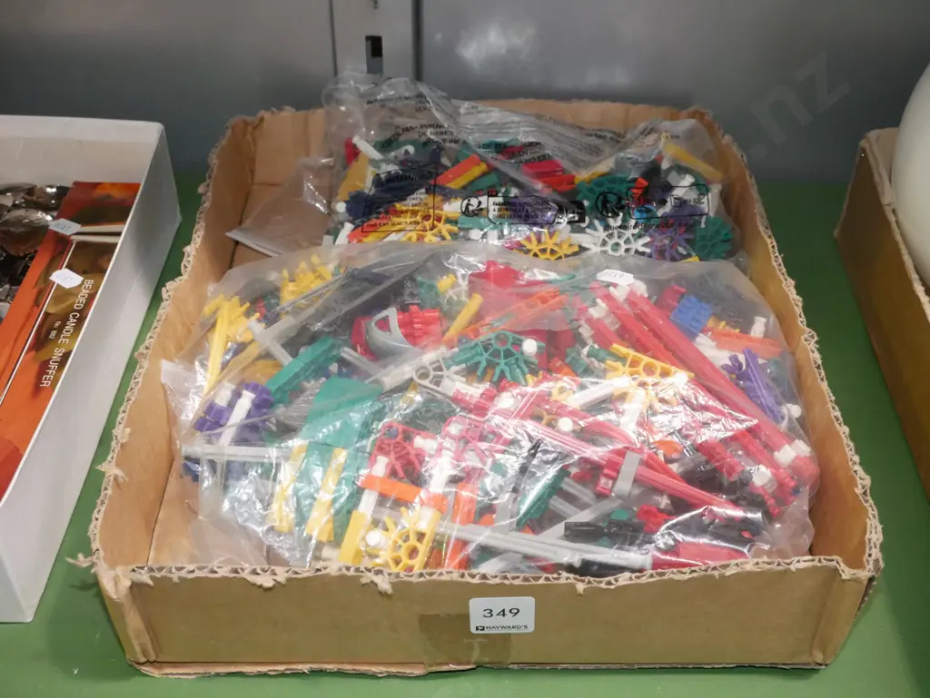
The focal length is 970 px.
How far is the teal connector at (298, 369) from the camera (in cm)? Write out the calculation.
Edges: (273, 398), (338, 341)
Actual size ≈ 3.7 cm
Size in pixels = √((338 - 273)² + (398 - 341)²) = 86 px
Depth = focal length · actual size / size in pixels = 970 · 3.7 / 86 = 41.7 cm
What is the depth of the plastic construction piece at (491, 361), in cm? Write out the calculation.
Edges: (452, 353), (540, 371)
Actual size ≈ 3.8 cm
Size in pixels = √((540 - 452)² + (371 - 353)²) = 90 px
Depth = focal length · actual size / size in pixels = 970 · 3.8 / 90 = 41.0 cm
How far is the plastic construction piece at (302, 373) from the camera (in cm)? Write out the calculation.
Edges: (272, 398), (338, 341)
Actual size ≈ 3.7 cm
Size in pixels = √((338 - 272)² + (398 - 341)²) = 87 px
Depth = focal length · actual size / size in pixels = 970 · 3.7 / 87 = 41.3 cm
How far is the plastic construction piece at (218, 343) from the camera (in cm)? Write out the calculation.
Edges: (213, 300), (212, 388)
Actual size ≈ 3.9 cm
Size in pixels = √((213 - 212)² + (388 - 300)²) = 88 px
Depth = focal length · actual size / size in pixels = 970 · 3.9 / 88 = 43.0 cm
